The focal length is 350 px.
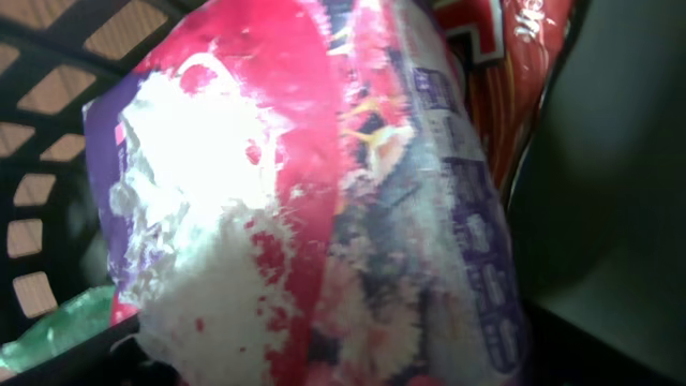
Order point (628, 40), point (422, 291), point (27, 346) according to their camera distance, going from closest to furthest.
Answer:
1. point (422, 291)
2. point (628, 40)
3. point (27, 346)

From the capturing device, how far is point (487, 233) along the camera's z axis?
66mm

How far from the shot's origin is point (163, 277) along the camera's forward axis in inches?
3.06

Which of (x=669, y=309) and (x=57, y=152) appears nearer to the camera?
(x=669, y=309)

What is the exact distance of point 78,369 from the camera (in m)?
0.060

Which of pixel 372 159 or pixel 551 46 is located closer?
pixel 372 159

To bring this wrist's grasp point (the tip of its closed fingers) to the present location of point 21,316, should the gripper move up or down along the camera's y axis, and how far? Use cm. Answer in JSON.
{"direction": "down", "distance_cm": 2.3}

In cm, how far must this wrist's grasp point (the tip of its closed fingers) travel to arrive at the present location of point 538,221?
8.0

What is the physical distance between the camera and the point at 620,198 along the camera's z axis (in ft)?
0.385

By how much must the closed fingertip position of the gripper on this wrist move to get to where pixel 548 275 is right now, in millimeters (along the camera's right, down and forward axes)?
(74, -4, 30)

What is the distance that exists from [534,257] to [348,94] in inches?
3.88

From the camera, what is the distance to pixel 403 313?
2.45 inches

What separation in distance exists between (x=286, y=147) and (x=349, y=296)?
3.2 cm

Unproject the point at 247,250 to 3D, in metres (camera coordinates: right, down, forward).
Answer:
(-0.021, 0.012, 0.072)

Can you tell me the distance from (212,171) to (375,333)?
0.049 m

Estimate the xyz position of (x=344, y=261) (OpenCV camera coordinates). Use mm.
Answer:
(0, 13, 66)

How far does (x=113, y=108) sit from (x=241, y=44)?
5.9 centimetres

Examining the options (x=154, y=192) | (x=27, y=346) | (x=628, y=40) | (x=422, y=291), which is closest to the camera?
(x=422, y=291)

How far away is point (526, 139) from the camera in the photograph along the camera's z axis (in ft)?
0.376

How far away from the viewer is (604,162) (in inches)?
4.65

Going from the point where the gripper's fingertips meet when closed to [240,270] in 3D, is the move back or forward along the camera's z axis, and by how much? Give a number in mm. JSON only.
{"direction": "back", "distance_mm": 23}

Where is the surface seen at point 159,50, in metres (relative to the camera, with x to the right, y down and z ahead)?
(-0.051, -0.039, 0.094)

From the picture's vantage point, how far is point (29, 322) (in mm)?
160

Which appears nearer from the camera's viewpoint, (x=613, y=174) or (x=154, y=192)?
(x=154, y=192)

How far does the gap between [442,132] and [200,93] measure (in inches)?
2.16

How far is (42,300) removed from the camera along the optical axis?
0.546 ft
